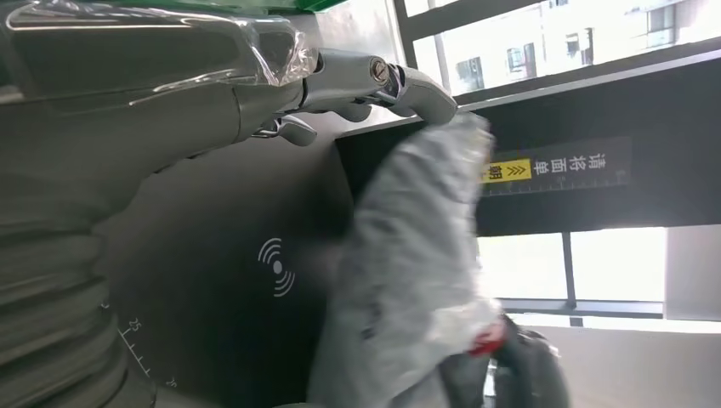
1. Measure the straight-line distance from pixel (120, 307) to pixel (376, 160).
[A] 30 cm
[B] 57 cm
[A] 30 cm
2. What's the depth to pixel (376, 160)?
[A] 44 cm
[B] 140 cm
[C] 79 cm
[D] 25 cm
[A] 44 cm
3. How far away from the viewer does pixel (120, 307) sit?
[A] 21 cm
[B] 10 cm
[A] 21 cm
